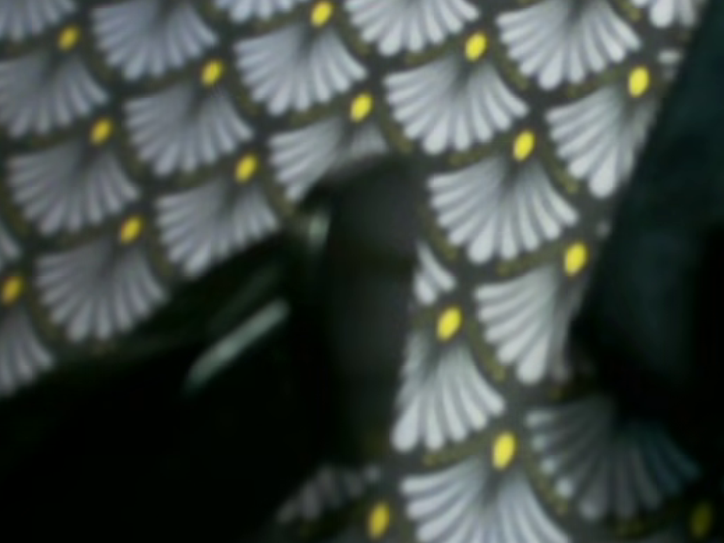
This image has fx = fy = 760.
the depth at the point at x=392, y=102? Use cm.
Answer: 17.2
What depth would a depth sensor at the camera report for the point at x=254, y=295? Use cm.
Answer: 9.3
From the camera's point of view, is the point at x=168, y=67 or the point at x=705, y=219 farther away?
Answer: point at x=168, y=67
